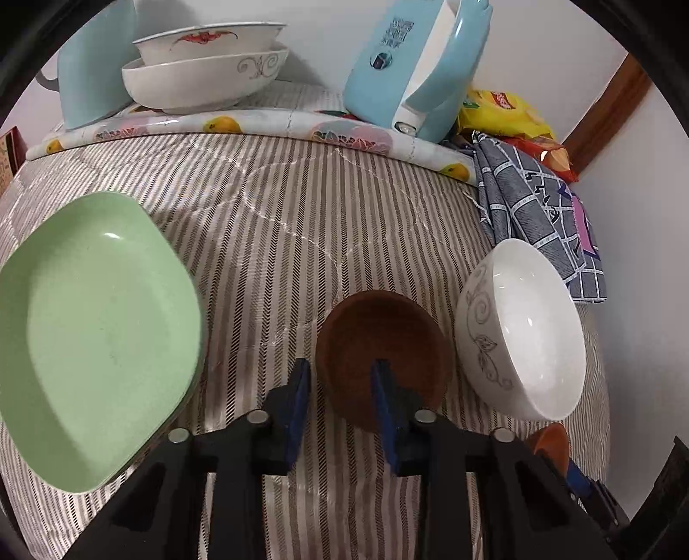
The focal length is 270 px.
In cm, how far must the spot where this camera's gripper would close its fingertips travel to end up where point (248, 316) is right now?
5.8

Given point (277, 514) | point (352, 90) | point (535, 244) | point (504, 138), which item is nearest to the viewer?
point (277, 514)

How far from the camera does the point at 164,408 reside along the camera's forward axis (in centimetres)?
8.5

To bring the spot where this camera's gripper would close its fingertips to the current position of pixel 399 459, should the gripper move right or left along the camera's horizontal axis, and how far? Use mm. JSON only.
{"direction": "right", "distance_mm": 17}

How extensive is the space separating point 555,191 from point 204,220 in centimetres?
38.9

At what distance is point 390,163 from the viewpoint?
0.787 feet

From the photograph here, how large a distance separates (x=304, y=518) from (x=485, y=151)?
341mm

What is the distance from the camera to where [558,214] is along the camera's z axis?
24.4cm

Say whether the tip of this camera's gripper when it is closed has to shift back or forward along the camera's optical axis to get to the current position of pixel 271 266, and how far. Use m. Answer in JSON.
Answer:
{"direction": "forward", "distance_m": 0.027}

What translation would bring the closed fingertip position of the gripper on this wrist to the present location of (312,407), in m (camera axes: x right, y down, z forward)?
(-0.014, 0.022, 0.000)

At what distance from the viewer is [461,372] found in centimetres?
16.3

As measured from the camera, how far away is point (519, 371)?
164 millimetres

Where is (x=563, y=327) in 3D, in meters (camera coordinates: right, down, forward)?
(0.176, 0.021, 0.153)

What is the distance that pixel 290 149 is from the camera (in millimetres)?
210

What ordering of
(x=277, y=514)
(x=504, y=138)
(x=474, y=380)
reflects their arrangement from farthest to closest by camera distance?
(x=504, y=138) → (x=474, y=380) → (x=277, y=514)

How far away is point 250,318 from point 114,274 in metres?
0.087

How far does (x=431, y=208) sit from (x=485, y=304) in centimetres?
14.0

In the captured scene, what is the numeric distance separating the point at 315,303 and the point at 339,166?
5.30 inches

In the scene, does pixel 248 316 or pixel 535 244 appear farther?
pixel 535 244

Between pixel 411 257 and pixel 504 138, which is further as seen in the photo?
pixel 504 138

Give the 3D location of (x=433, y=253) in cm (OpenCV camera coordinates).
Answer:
(7.5, -3.8, 20.3)

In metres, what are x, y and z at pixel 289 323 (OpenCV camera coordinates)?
(-0.029, 0.013, 0.146)

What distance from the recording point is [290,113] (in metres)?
0.199

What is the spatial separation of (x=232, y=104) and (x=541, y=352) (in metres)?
0.364

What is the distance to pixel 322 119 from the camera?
0.205m

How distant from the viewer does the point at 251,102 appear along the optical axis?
0.236m

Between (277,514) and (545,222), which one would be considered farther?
(545,222)
